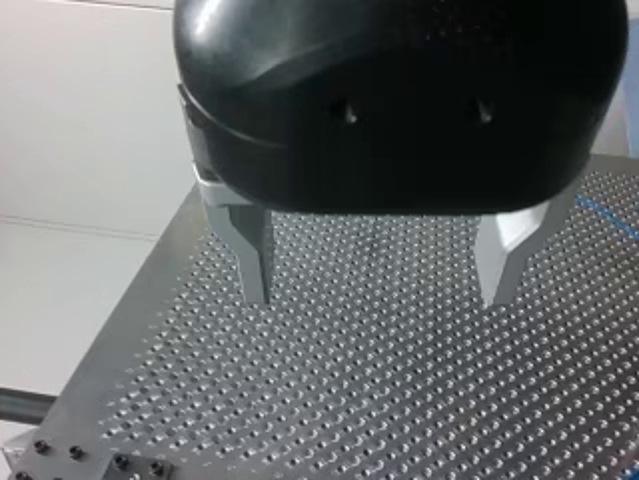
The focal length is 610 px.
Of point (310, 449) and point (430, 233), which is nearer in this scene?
point (310, 449)

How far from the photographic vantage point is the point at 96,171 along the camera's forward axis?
1.75m

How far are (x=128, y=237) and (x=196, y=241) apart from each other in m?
1.21

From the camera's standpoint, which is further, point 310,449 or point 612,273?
point 612,273

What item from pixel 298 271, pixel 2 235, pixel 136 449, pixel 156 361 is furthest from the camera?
pixel 2 235

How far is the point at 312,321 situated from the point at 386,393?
11.9 cm

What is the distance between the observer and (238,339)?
0.62 meters

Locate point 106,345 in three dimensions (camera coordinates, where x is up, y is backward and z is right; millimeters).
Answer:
(-104, -605, -211)

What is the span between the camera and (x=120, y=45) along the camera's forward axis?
4.933ft

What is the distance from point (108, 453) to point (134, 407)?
0.05 metres

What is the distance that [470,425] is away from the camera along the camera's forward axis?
0.54 metres

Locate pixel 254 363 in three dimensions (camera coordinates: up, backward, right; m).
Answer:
(-0.121, -0.595, -0.064)

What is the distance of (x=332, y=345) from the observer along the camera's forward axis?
2.026 feet

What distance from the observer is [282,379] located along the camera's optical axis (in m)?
0.58

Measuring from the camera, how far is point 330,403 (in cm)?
55.7

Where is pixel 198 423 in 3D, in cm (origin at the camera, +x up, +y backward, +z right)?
(-16.2, -53.6, -10.7)

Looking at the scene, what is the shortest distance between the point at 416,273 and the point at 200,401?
0.30m

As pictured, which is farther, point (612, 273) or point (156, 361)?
point (612, 273)

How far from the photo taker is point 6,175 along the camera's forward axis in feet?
5.90

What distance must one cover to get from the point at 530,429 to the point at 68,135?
1.51 metres

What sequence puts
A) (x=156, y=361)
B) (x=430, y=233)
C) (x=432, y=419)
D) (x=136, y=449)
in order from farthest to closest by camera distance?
(x=430, y=233), (x=156, y=361), (x=432, y=419), (x=136, y=449)

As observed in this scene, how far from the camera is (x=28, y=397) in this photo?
1.937ft

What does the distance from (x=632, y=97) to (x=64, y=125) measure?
1375 mm
